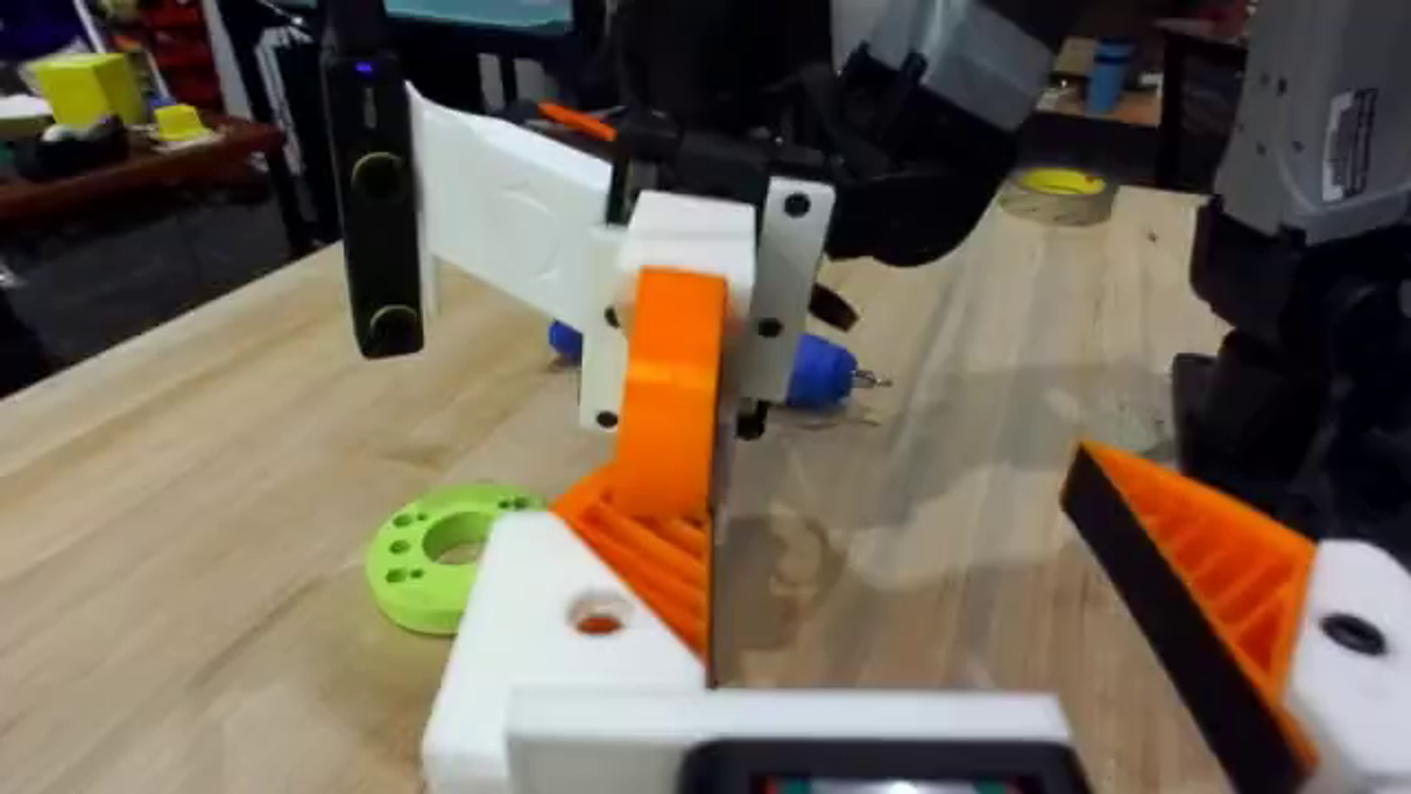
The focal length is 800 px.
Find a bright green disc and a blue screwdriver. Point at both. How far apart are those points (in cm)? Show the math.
Bright green disc: pixel (442, 559), depth ≈ 39.5 cm
Blue screwdriver: pixel (821, 369), depth ≈ 48.1 cm
Gap across the image ≈ 22.2 cm
Depth gap = 48.1 - 39.5 = 8.6 cm
Straight-line distance = sqrt(gap across the image^2 + depth gap^2) = sqrt(22.2^2 + 8.6^2) = 23.8 cm
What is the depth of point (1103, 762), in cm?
30.7
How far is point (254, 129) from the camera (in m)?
1.46
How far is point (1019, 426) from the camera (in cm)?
49.2
